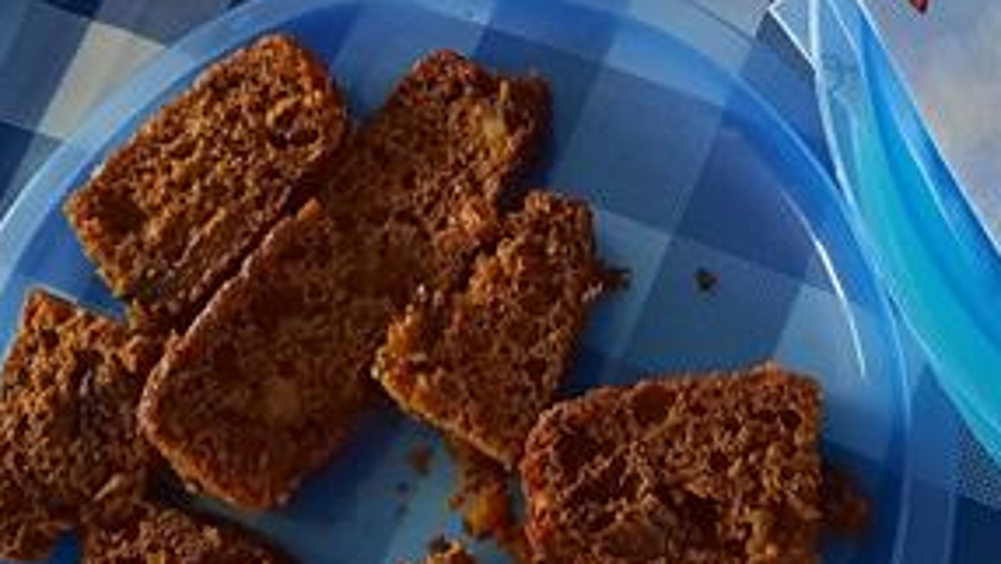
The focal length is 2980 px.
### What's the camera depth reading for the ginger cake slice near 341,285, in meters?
0.547

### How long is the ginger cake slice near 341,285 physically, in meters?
0.093

